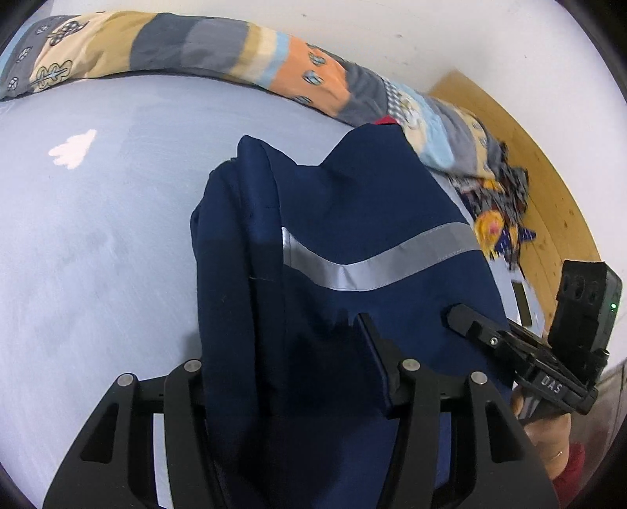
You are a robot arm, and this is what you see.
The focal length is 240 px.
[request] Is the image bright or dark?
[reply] The image is fairly bright, with soft, even light on the sheet and wall.
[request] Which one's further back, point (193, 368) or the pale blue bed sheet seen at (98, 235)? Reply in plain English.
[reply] The pale blue bed sheet seen at (98, 235) is the farther one.
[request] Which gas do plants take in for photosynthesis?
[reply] Carbon dioxide
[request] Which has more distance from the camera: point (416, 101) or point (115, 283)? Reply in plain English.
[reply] Point (416, 101) is the farther one.
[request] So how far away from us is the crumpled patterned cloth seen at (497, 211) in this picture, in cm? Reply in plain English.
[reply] It's 56.8 cm away.
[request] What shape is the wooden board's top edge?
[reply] The wooden board's top edge is curved.
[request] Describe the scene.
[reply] A dark navy fabric item with a silvery grey stripe is held up over a pale blue sheet, with black gripper parts in front of it. A long patterned bolster runs along the far edge, near a curved wooden board. On the right, a hand is partly visible beside a black device.
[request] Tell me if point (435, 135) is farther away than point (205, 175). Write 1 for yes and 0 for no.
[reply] 1
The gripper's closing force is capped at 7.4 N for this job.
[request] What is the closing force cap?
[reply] The closing force is capped at 7.4 N.
